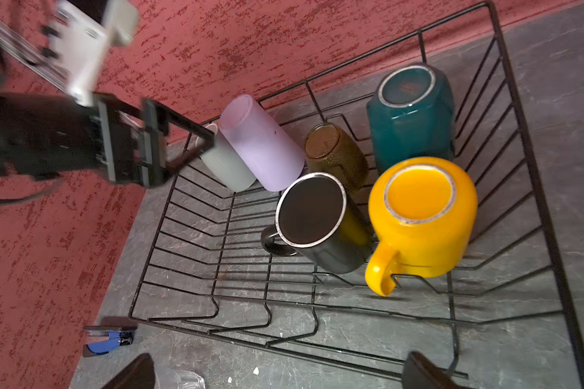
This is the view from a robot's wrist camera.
If the jaws kept going straight ahead, would they pass within 2 cm of the black mug at (323, 229)?

No

Which way, and how far, should the hand shift sideways to be centered on the dish rack at (216, 289)?

Left: 9.9 cm

left shift needed to align gripper with the yellow mug at (422, 202)?

No

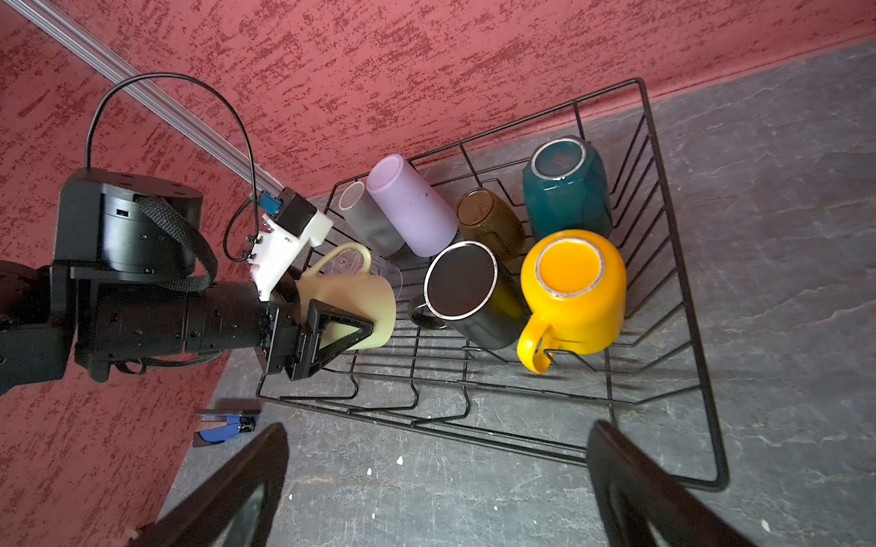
If the jaws kept going straight ahead, would they pass within 3.4 cm of the black mug at (472, 297)?

No

Which way, and how far, should the hand shift sideways to be centered on the brown mug at (491, 224)?

Right: 7.0 cm

left shift needed to align gripper with the teal mug at (564, 172)?

No

